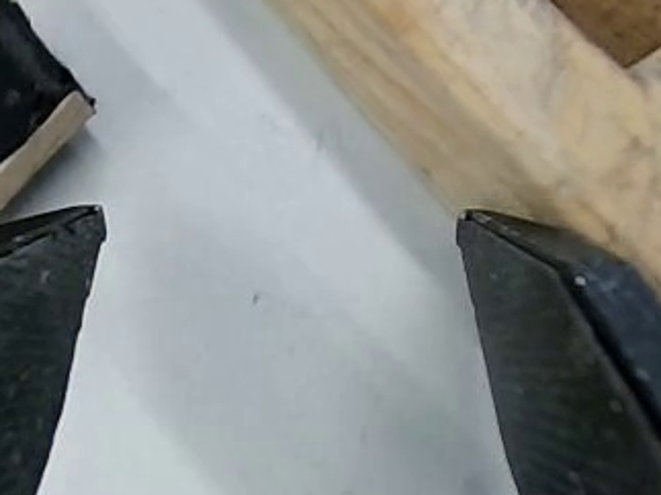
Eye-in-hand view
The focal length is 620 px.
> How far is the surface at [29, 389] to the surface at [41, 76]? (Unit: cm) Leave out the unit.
4.7
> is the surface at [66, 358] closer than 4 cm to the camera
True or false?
false
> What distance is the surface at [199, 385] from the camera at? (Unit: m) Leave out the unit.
0.101
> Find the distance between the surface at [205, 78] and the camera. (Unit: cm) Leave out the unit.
11.3
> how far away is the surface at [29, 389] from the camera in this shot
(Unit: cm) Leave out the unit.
8.6
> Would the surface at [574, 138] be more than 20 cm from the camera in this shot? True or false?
false
